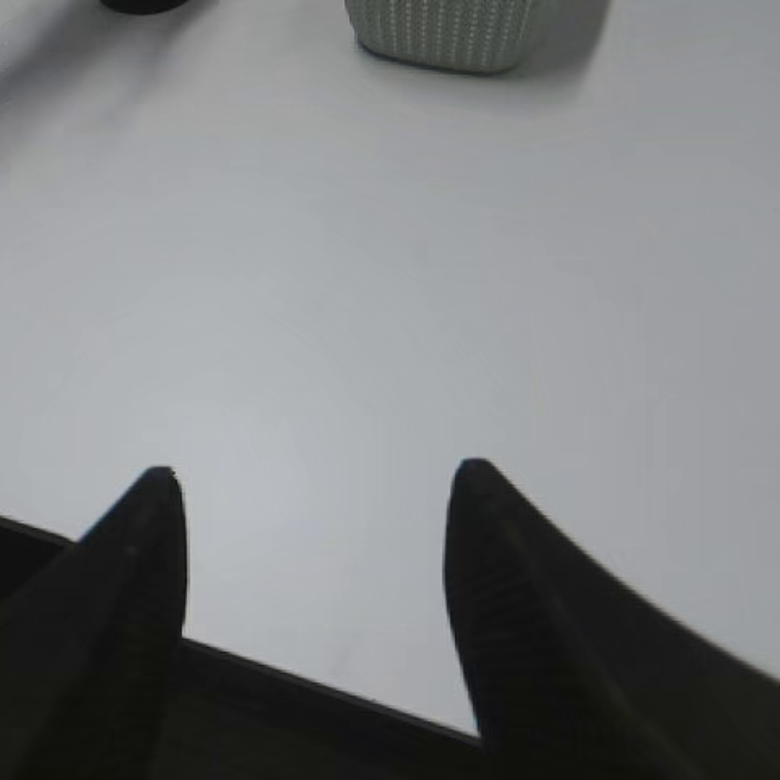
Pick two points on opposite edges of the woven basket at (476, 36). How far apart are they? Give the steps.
Actual span ≈ 11.5 cm
Opposite edges: (358, 36), (538, 36)
Span in pixels = 538 - 358 = 180 px
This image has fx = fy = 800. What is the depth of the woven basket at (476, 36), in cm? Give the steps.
Distance from the camera = focal length * actual span / span in pixels = 800 * 11.5 / 180 = 51.1 cm
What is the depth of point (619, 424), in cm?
37.5
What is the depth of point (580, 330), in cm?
40.7
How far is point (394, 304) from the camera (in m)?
0.420
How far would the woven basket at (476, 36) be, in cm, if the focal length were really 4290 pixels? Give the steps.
Distance from the camera = focal length * actual span / span in pixels = 4290 * 11.5 / 180 = 274.1 cm
